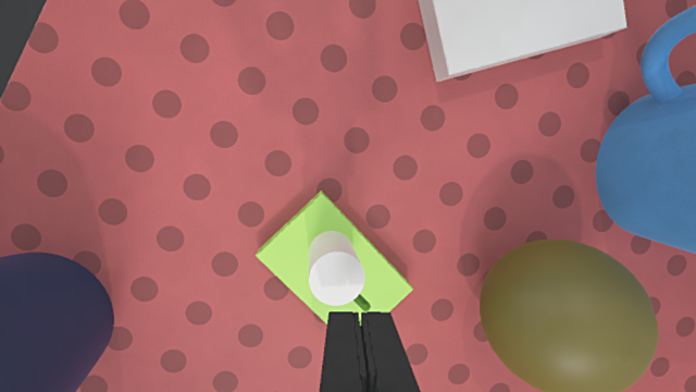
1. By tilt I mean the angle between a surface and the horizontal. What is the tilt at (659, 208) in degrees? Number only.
88
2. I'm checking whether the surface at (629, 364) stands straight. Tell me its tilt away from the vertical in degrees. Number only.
82
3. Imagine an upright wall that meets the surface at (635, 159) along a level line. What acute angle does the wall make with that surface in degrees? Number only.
2
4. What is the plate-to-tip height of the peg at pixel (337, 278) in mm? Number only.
36
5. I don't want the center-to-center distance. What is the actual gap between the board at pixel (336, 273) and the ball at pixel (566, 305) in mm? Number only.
33
